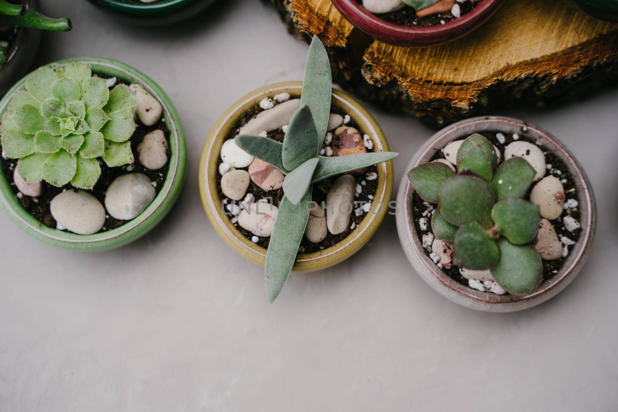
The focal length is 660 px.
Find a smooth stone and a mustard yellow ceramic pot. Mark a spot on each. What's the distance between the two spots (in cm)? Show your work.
Smooth stone: at (271, 118), depth ≈ 35.9 cm
Mustard yellow ceramic pot: at (258, 250), depth ≈ 35.2 cm
Offset in the image plane ≈ 7.2 cm
Depth offset = 35.9 − 35.2 = 0.7 cm
Distance = √(offset in the image plane² + depth offset²) = √(7.2² + 0.7²) = 7.2 cm
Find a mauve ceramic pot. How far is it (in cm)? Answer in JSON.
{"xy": [458, 287], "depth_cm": 33.8}
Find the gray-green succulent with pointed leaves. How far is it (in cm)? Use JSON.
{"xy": [301, 164], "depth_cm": 32.5}
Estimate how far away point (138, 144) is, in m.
0.365
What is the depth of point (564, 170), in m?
0.347
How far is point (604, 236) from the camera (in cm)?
39.4
